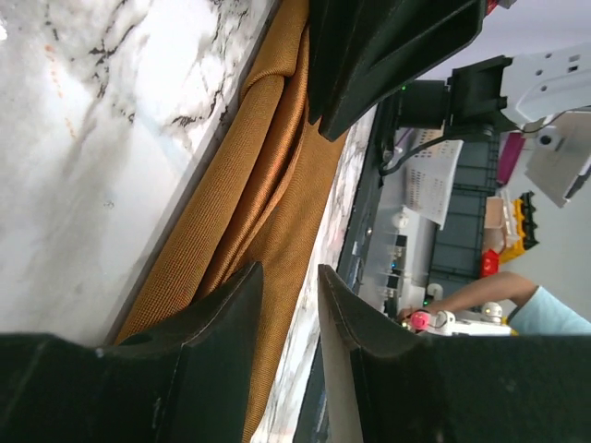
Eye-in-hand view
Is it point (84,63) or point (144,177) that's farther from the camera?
point (144,177)
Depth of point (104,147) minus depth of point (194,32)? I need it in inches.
-0.9
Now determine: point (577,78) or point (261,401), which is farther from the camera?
point (577,78)
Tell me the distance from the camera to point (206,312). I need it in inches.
3.6
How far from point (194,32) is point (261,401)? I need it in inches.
5.6
